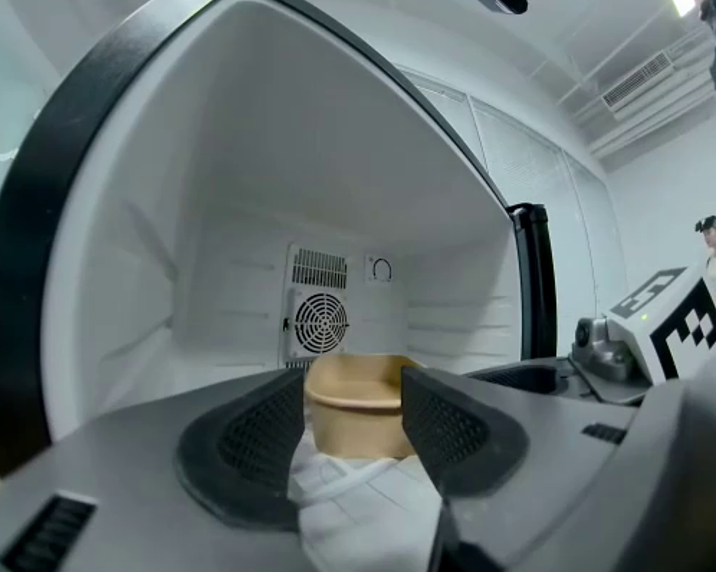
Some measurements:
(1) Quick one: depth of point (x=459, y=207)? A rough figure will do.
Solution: 23 centimeters
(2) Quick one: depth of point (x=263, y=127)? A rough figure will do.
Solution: 12 centimeters
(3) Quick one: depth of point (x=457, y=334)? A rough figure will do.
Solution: 33 centimeters
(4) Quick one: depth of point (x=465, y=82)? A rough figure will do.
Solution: 101 centimeters
